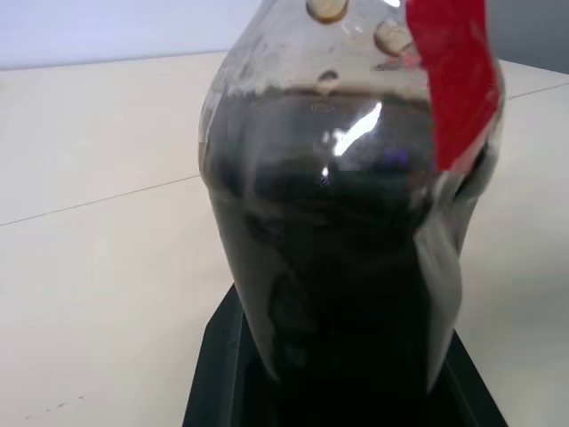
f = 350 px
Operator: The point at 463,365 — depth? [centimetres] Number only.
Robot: 6.7
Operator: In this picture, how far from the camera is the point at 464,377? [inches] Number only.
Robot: 2.5
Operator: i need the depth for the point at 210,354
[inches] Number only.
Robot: 2.5
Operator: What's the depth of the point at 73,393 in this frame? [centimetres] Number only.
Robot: 13.2
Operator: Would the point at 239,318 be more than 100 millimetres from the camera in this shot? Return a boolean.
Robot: false
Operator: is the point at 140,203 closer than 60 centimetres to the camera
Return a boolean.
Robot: true
